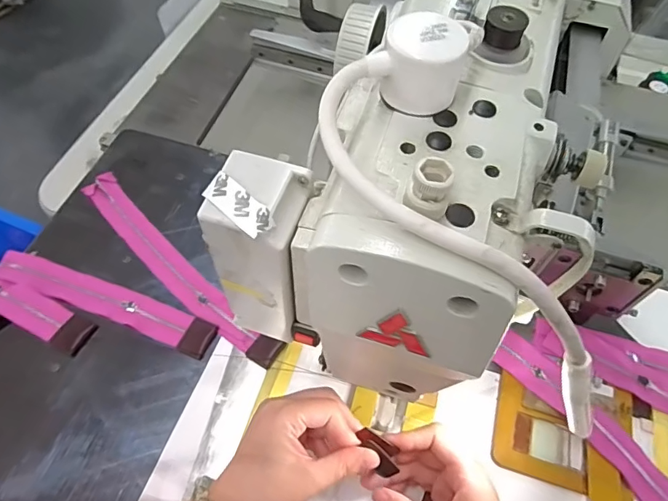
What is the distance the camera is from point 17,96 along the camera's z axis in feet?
5.718

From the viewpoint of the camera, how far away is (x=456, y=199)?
214mm

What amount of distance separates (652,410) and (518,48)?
13.87 inches

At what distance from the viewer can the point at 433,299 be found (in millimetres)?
211

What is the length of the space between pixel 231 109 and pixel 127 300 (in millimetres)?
292

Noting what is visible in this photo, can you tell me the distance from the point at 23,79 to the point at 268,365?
6.091 feet

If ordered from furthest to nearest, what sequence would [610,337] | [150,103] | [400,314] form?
[150,103] > [610,337] > [400,314]

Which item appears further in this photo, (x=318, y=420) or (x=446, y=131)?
(x=318, y=420)

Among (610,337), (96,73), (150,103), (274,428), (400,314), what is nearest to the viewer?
(400,314)

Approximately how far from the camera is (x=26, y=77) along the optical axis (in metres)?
1.756

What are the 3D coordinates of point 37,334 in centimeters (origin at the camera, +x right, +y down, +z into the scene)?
(-27.4, 7.8, 44.0)

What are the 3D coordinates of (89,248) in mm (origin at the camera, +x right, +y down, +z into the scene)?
(-257, -2, 500)

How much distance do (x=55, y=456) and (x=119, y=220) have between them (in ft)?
0.772

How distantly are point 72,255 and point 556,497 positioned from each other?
0.509 m

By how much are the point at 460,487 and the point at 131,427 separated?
272mm

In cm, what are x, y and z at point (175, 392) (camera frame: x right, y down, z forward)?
(-14.1, 12.7, 42.3)

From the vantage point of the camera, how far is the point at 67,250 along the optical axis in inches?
19.86

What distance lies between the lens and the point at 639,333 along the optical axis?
18.14 inches

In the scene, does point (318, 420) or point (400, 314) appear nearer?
point (400, 314)

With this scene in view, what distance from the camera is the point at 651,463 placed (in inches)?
15.65

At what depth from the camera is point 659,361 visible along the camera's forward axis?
44.8cm

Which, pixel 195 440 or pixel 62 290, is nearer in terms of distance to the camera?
pixel 195 440

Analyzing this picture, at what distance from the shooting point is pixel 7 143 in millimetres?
1751
